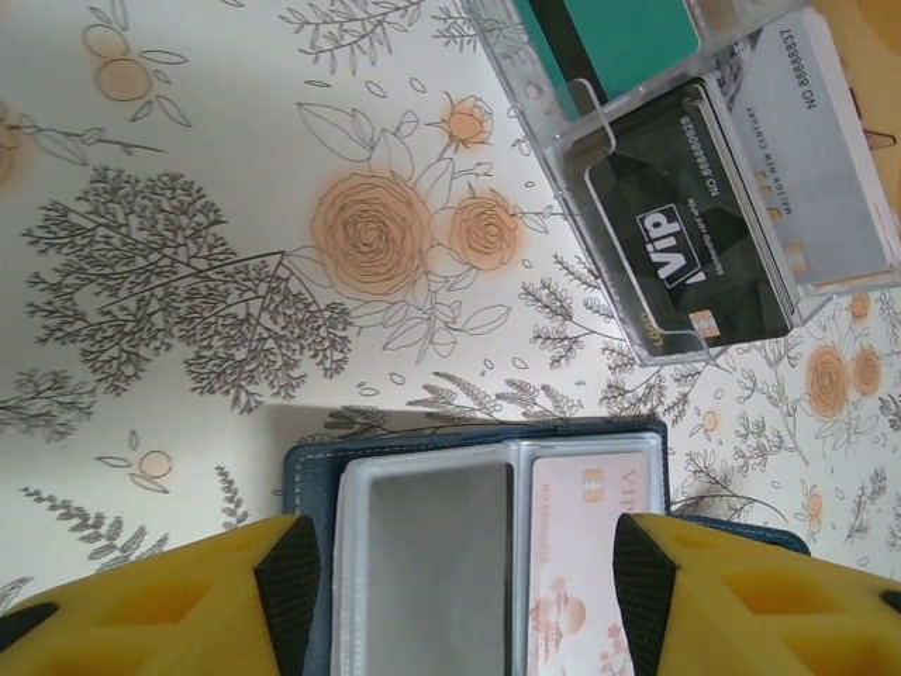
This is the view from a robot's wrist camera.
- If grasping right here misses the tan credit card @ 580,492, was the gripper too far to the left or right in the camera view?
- Left.
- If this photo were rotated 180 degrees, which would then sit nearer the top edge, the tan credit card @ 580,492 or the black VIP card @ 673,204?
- The tan credit card.
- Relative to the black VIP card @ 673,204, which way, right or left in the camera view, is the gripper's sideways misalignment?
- Left.
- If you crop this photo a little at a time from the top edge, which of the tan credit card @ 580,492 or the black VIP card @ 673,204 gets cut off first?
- The black VIP card.
